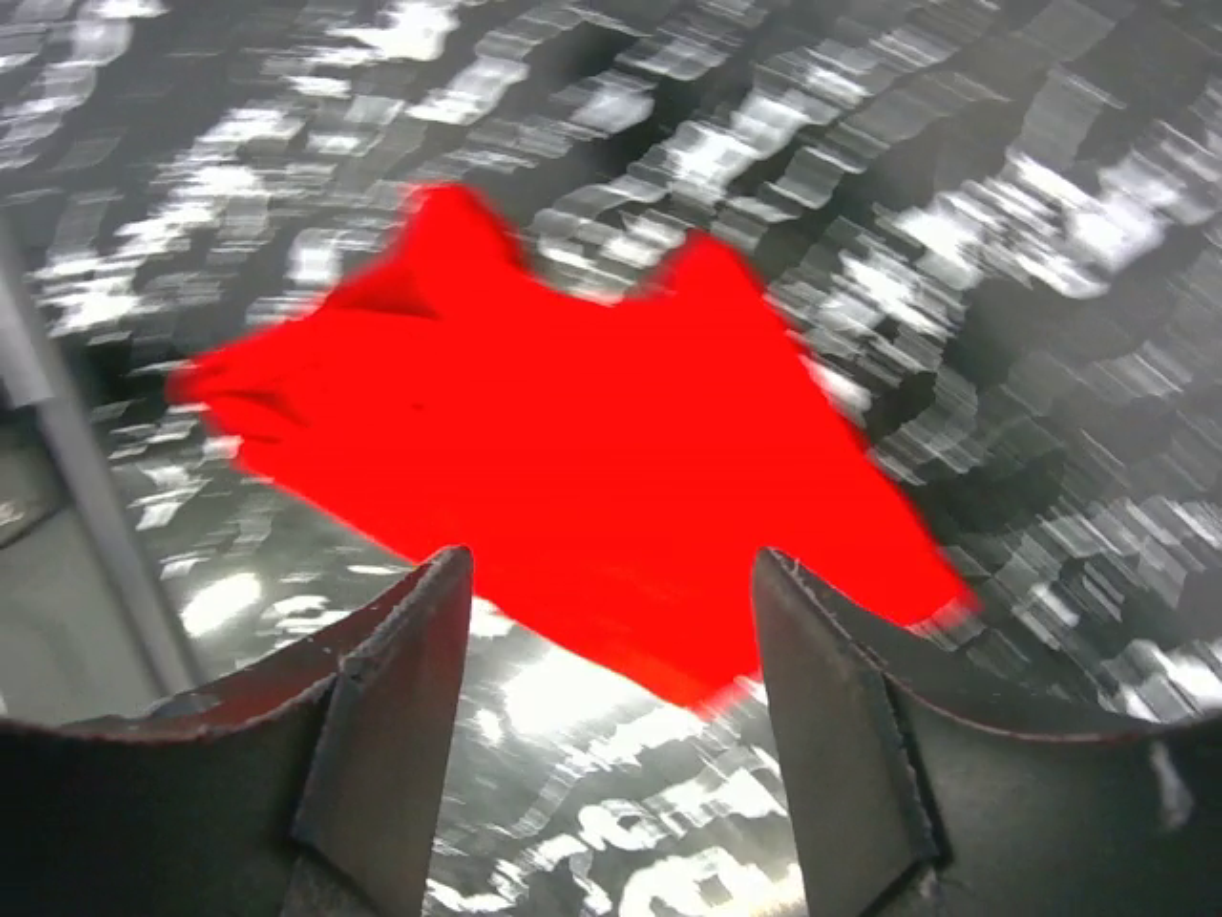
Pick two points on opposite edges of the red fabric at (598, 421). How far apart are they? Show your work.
True size ≈ 33.6 cm
Endpoints: (351, 281), (936, 612)
Apparent size = sqrt((936 - 351)^2 + (612 - 281)^2) = 672 px
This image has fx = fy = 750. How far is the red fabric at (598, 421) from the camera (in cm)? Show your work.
Distance from the camera = focal length * true size / apparent size = 750 * 33.6 / 672 = 37.5 cm
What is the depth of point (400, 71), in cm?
41.6
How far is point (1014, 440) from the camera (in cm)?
33.4
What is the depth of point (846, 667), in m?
0.088
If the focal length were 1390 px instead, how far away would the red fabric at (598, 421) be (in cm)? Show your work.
Distance from the camera = focal length * true size / apparent size = 1390 * 33.6 / 672 = 69.5 cm
